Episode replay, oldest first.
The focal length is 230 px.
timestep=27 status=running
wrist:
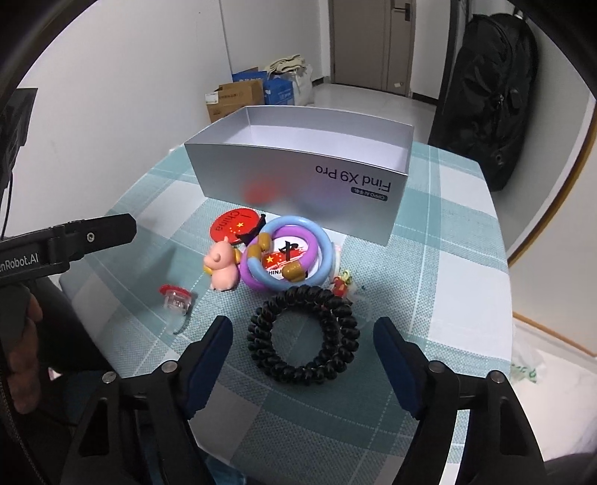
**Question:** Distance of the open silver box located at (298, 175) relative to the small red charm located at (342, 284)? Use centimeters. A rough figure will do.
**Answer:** 8 centimetres

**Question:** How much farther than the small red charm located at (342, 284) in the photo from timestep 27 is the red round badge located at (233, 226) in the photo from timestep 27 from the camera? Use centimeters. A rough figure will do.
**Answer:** 4 centimetres

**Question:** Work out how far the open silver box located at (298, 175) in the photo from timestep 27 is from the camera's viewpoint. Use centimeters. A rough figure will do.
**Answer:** 15 centimetres

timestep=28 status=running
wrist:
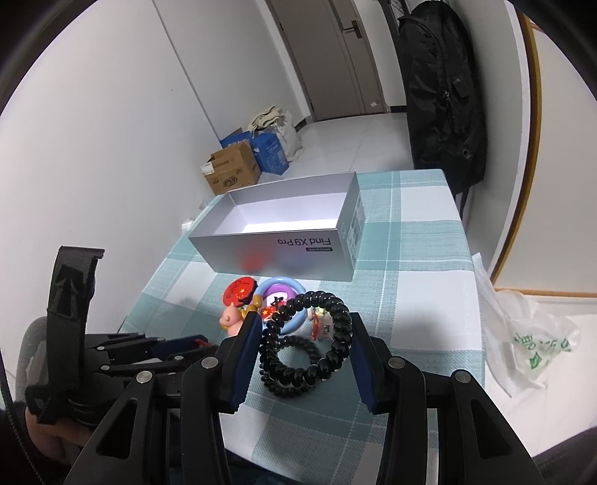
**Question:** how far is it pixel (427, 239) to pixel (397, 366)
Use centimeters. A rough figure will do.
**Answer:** 18 centimetres

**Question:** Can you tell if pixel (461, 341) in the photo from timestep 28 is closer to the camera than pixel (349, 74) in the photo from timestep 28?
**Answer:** yes

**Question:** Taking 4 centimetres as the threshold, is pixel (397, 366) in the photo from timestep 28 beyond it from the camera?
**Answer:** yes

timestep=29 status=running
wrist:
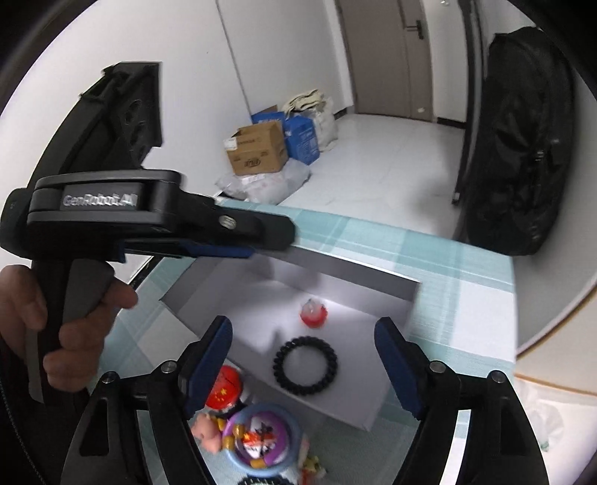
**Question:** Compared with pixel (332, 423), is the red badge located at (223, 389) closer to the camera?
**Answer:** no

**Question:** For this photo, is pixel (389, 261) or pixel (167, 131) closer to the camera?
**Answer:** pixel (389, 261)

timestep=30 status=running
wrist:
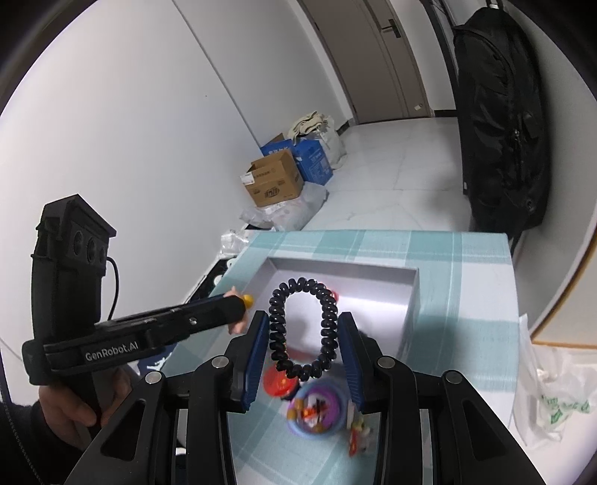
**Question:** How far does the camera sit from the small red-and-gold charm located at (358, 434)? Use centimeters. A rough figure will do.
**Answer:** 15 centimetres

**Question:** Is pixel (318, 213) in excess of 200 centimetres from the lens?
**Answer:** no

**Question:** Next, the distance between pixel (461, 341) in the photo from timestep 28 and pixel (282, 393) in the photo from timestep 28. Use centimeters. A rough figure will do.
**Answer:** 14 centimetres

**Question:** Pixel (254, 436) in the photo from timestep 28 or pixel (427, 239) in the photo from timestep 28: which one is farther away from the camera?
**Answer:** pixel (427, 239) in the photo from timestep 28

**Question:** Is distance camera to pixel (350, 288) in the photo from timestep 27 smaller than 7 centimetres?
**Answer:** no

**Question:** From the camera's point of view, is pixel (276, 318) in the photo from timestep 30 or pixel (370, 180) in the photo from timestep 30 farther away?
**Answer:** pixel (370, 180) in the photo from timestep 30

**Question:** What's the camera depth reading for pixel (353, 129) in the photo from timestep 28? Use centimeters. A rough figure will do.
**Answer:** 176 centimetres

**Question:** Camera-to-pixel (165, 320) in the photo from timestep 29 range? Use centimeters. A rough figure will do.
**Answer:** 23 centimetres

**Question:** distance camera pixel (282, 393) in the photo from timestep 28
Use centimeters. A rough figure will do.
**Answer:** 15 centimetres

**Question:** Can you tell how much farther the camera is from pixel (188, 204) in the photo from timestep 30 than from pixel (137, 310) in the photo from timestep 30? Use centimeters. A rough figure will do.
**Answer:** 17 centimetres

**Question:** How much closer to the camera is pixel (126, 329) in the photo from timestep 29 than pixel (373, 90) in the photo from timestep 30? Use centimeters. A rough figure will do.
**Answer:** 159 centimetres

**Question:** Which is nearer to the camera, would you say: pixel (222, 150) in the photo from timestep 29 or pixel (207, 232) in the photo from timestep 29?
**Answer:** pixel (207, 232) in the photo from timestep 29

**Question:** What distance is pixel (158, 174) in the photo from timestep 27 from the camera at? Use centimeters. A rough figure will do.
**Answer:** 25 centimetres

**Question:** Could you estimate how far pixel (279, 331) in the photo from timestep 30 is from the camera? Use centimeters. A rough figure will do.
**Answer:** 12 centimetres

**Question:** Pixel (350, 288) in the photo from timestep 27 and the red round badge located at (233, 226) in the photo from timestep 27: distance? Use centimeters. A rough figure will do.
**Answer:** 10 centimetres

